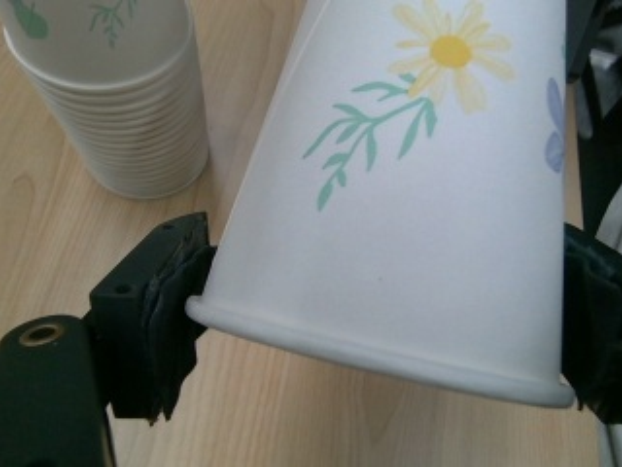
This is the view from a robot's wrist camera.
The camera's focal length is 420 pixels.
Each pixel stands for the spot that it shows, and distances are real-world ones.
distance point (597, 230) to point (350, 300): 0.319 metres
distance between point (420, 429) and point (273, 59): 0.253 metres
camera range to point (261, 263): 0.068 metres
point (273, 59) camera distance: 0.298 metres
point (428, 220) camera range: 0.061 metres
straight-line distance point (8, 273) to point (261, 263): 0.214 metres
camera range to point (597, 230): 0.305 metres
